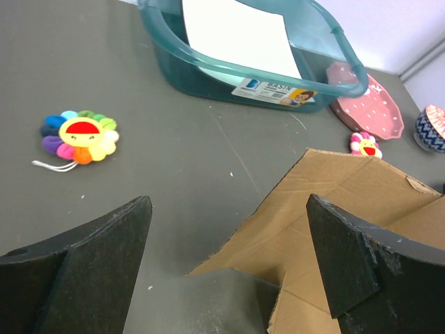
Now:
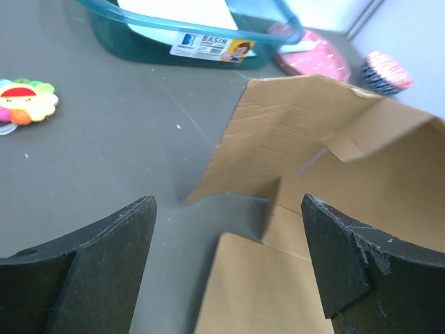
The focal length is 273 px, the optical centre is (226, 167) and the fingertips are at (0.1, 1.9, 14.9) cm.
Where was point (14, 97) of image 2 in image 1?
[78, 134]
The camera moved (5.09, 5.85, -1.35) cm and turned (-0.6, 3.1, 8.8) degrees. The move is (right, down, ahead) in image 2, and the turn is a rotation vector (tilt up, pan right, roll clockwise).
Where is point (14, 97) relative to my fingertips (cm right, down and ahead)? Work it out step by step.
In image 1: (78, 134)
Lens distortion: small
Without the rotation = (78, 134) rotated by (0.6, -3.1, -8.8) degrees = (55, 155)
Disparity in y = 155 - 97 = 58 px
Pixels from centre = 155 - 167 = -12 px
Depth = (focal length * move down - pixels from centre * move ahead) / disparity = (273 * 5.85 - (-12) * (-1.35)) / 58 = (1597.05 - 16.2) / 58 = 1580.85 / 58 = 27.3 cm
Right of the camera ~ -21.6 cm
Down from the camera ~ -7.1 cm
From the fingertips = (right, down, depth) - fingertips = (-21.6, -7.1, 27.3) - (0.1, 1.9, 14.9) = (-21.7, -9.0, 12.4) cm
Between the fingers? no
